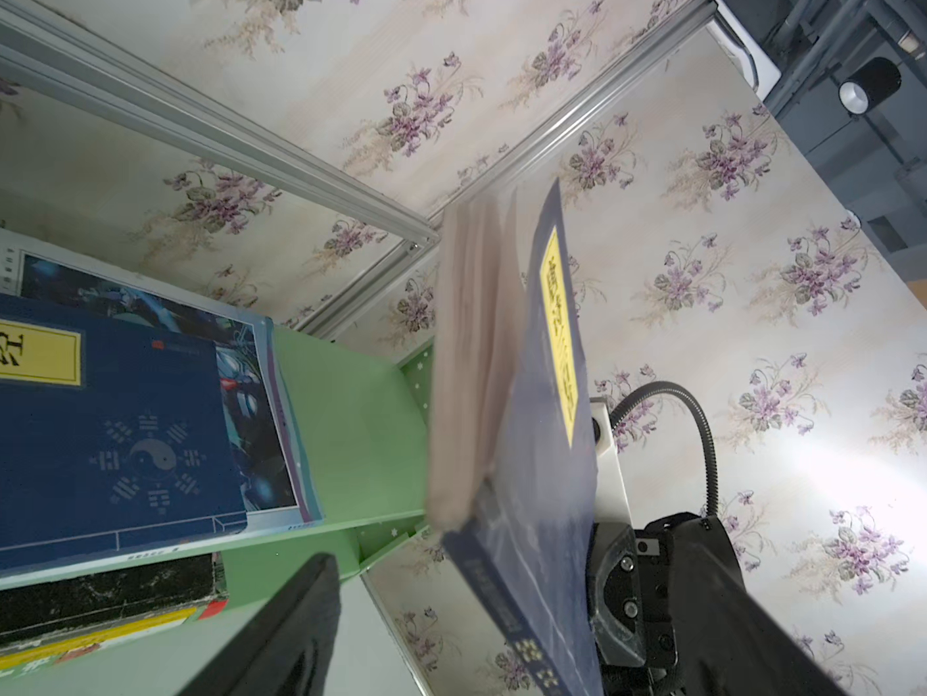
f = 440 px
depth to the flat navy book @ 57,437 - 8.8 inches
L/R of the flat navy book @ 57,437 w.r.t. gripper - Left
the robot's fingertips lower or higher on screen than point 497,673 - Higher
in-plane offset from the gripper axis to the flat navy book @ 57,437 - Left by 8.9 inches, down by 2.4 inches
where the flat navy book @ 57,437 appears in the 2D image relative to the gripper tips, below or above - Above
